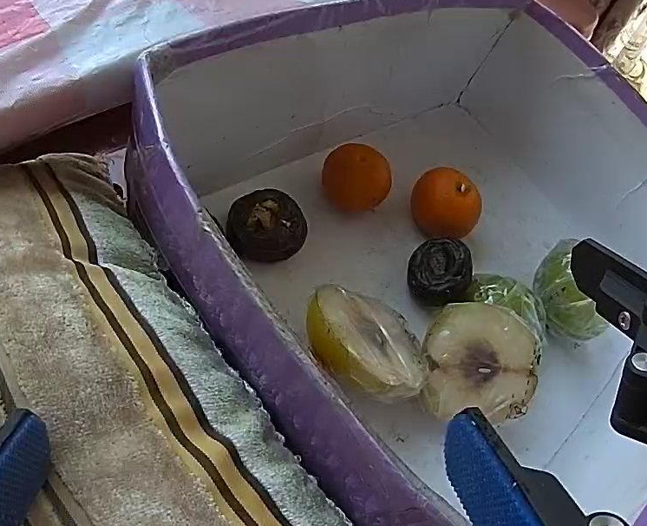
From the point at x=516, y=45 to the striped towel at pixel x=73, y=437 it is 15.0 in.
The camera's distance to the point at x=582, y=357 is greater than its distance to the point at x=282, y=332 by 7.5 in.
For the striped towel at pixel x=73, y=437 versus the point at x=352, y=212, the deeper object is the point at x=352, y=212.
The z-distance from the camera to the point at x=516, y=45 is 14.1 in.
